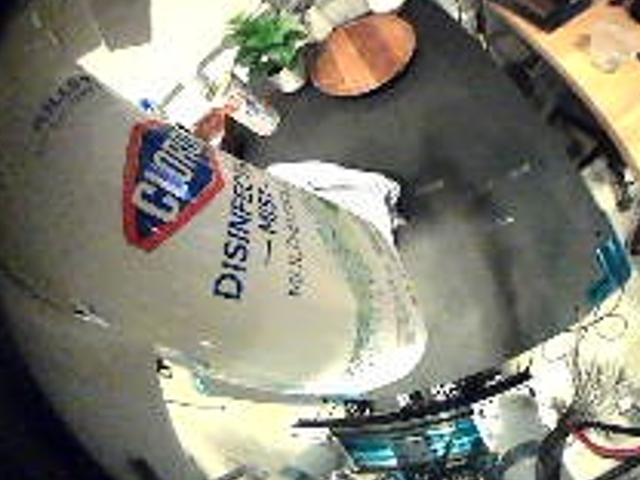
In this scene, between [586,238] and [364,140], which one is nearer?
[586,238]

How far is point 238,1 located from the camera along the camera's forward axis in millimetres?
429

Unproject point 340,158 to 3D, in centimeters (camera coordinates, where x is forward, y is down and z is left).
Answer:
(45.6, -16.3, -3.6)

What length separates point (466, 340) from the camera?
0.322 m

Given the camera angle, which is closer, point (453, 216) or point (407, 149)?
point (453, 216)

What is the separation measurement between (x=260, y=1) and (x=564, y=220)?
35.09 inches

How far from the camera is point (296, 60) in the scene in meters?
0.415

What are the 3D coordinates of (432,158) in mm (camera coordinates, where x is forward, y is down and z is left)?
(356, -138, -194)

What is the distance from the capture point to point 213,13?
453 mm

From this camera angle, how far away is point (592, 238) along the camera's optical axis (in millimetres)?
206

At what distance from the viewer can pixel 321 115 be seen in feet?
1.612

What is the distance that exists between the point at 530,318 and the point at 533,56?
4.004 ft

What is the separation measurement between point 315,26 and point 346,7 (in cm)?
16.9

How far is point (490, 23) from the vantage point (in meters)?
0.465

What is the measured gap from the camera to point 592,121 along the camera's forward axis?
51.4 cm

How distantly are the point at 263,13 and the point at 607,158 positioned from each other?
1.642m

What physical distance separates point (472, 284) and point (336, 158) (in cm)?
34.8

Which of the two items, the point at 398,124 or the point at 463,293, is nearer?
the point at 463,293

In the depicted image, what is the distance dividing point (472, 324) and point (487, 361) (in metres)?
0.072

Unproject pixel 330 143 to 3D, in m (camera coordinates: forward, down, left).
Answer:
(0.471, -0.203, -0.016)

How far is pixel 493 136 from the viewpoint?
11.58 inches
